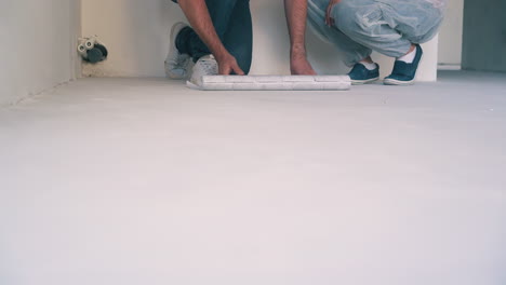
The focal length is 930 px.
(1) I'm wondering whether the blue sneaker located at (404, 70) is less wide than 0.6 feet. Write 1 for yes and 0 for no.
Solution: 1
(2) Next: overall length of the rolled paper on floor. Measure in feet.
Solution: about 2.1 feet
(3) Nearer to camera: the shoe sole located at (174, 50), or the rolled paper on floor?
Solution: the rolled paper on floor
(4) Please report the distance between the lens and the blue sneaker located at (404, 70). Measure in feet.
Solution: about 13.8 feet
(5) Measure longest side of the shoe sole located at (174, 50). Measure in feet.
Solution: about 0.9 feet
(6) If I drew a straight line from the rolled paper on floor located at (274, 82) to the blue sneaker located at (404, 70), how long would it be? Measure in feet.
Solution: about 2.5 feet
